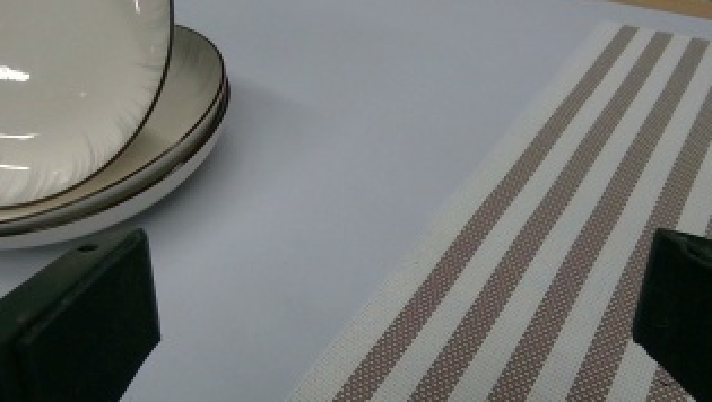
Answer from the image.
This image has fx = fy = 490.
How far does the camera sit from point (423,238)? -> Approximately 22.7 cm
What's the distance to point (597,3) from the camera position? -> Approximately 39.3 cm
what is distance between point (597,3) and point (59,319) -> Approximately 43.6 cm
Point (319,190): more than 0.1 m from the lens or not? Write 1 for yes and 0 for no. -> 1
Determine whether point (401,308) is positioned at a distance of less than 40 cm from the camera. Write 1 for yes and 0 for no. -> 1
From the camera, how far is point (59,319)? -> Approximately 6.3 cm
